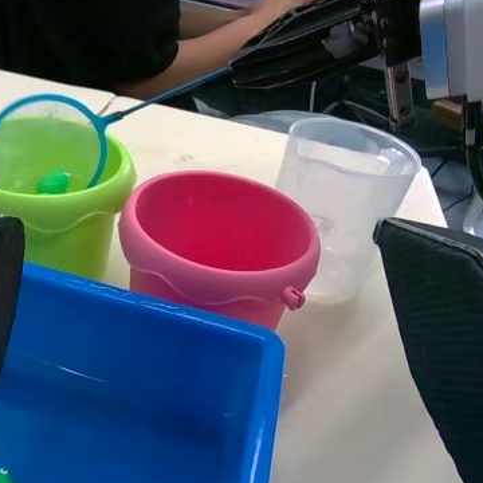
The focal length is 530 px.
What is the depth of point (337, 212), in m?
0.34
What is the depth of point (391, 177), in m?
0.32
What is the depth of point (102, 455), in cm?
24.8
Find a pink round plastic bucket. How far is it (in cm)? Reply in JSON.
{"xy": [213, 240], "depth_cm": 34.6}
